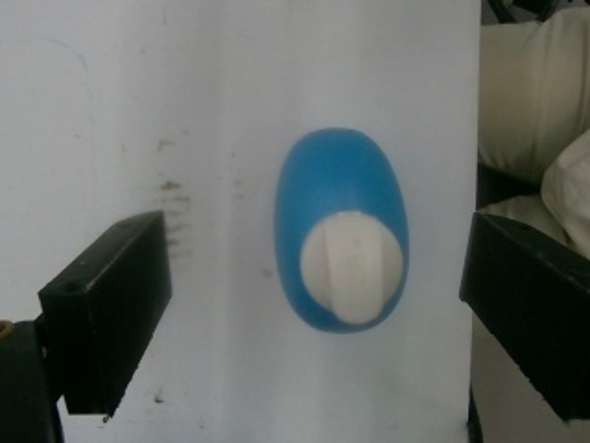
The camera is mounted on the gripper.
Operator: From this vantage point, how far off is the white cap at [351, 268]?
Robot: 0.120 m.
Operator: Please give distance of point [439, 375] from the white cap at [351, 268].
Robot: 0.255 m.
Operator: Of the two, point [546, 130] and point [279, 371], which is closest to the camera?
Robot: Point [279, 371].
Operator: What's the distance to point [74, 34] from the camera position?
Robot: 0.300 m.
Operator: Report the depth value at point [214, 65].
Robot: 0.302 m.
